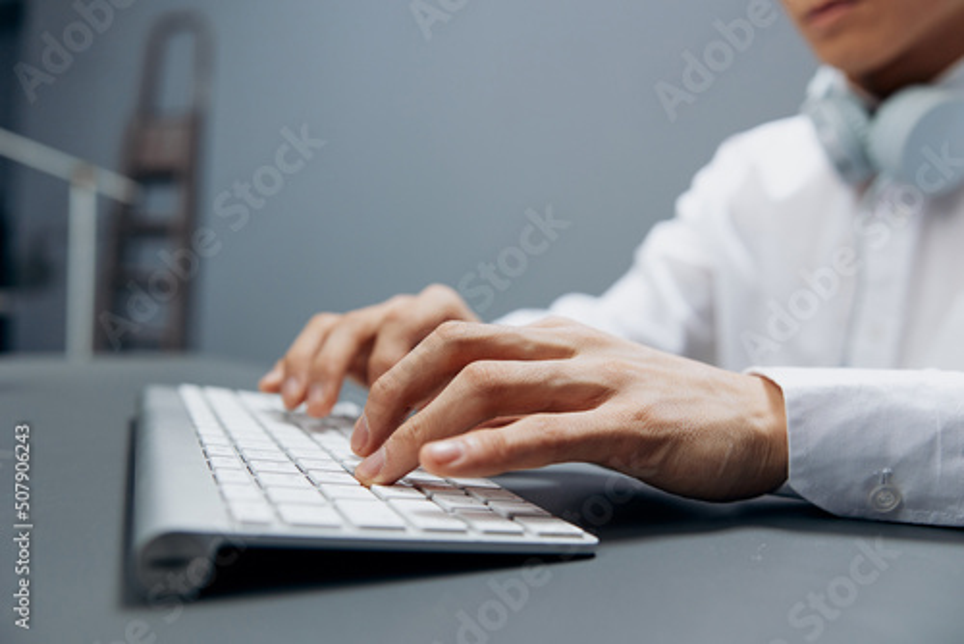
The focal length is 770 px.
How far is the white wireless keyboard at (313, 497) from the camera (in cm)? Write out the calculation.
Opposite edges: (135, 585), (597, 538)
Real size ≈ 19.4 cm
Size in pixels = sqrt((597 - 135)^2 + (585 - 538)^2) = 464 px
Distance = focal length * real size / size in pixels = 770 * 19.4 / 464 = 32.2 cm
